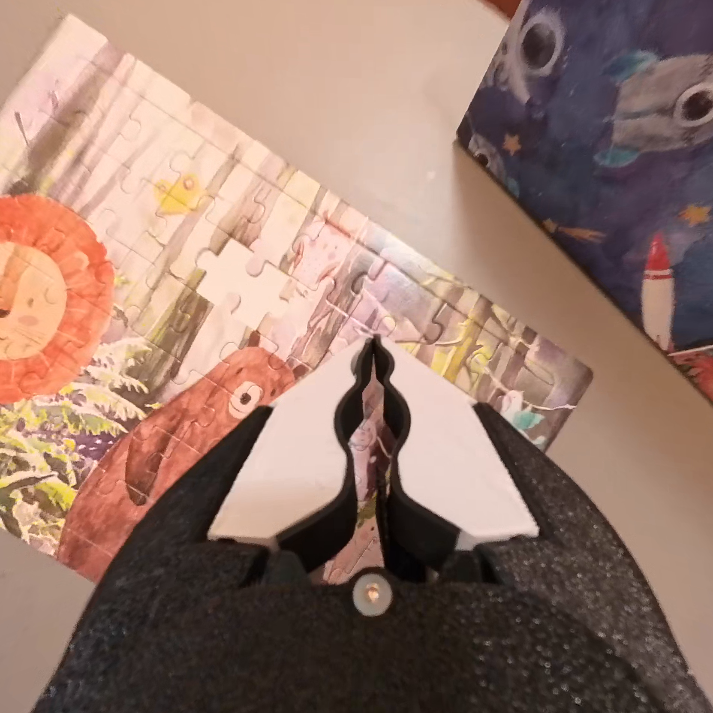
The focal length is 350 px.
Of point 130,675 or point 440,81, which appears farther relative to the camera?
point 440,81

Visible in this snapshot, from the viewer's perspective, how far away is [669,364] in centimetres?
16.3

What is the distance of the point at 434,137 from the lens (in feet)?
0.563

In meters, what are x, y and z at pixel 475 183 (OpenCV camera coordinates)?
(0.059, -0.084, 0.170)

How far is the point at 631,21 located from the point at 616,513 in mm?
192

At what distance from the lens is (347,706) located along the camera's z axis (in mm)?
39

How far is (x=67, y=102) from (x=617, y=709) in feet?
0.877

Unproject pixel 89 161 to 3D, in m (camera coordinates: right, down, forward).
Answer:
(-0.123, -0.090, 0.175)

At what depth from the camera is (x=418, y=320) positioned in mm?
167

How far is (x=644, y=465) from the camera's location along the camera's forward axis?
16.1 centimetres

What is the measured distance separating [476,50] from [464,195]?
71mm

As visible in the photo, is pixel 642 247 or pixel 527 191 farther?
pixel 527 191

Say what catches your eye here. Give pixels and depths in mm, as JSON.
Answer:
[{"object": "box", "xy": [656, 163], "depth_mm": 116}, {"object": "puzzle", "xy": [153, 238], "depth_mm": 172}]

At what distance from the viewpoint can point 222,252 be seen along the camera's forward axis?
171 mm

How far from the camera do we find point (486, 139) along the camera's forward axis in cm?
15.8

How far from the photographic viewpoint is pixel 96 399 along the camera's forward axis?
0.555 ft

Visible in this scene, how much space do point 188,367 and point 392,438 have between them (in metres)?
0.103

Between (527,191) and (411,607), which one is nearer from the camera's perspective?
(411,607)
